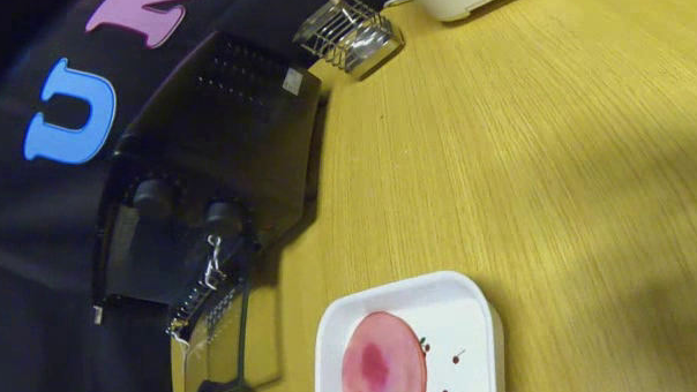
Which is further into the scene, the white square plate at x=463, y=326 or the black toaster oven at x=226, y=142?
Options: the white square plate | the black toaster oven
the black toaster oven
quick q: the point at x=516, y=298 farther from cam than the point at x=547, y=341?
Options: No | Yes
Yes
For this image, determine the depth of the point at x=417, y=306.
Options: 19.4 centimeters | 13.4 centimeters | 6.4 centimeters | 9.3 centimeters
19.4 centimeters
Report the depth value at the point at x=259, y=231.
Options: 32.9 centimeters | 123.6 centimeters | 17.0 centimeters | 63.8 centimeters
32.9 centimeters
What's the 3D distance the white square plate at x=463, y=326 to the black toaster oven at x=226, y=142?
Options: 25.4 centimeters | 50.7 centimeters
25.4 centimeters
